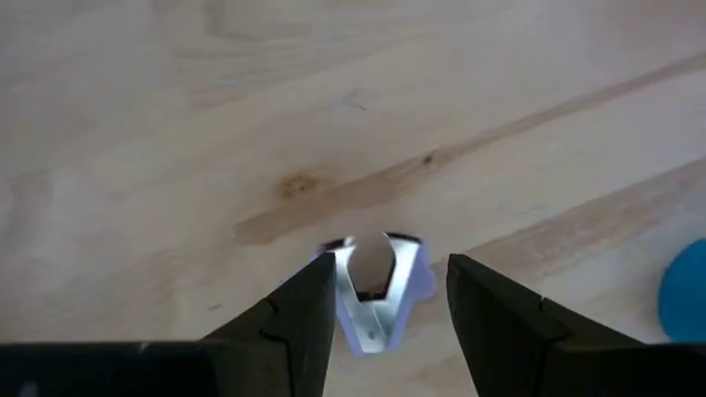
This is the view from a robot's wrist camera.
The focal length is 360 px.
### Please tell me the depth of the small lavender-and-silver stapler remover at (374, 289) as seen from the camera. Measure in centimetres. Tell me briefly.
The camera is 15.7 centimeters from the small lavender-and-silver stapler remover at (374, 289).

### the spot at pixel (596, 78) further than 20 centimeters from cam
no

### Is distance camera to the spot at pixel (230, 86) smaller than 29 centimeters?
yes

